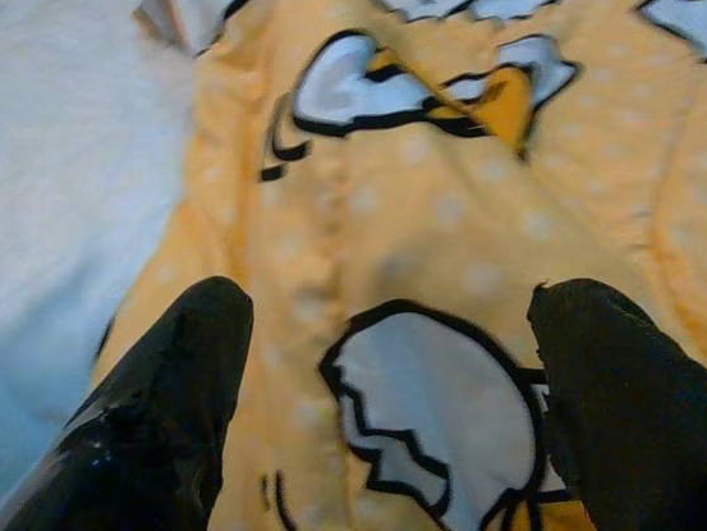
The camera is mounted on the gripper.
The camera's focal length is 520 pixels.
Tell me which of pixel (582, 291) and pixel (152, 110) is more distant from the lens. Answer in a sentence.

It would be pixel (152, 110).

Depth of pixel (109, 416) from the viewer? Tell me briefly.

Approximately 63 mm.

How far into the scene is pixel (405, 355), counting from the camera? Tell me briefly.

About 193 mm.

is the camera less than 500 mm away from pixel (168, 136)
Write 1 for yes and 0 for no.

1

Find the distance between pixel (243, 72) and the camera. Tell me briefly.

About 319 mm from the camera.

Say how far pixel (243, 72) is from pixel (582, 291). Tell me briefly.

Approximately 279 mm.

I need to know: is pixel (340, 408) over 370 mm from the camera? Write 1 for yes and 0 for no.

0

